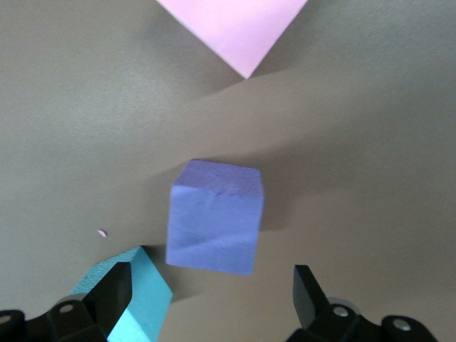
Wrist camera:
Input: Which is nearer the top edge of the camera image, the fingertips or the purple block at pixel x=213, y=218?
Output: the purple block at pixel x=213, y=218
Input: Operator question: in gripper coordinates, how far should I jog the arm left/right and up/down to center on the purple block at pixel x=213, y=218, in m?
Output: left: 0.001 m, up: 0.032 m
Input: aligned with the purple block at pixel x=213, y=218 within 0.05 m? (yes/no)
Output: yes
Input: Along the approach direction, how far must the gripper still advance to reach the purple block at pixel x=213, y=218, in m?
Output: 0.017 m
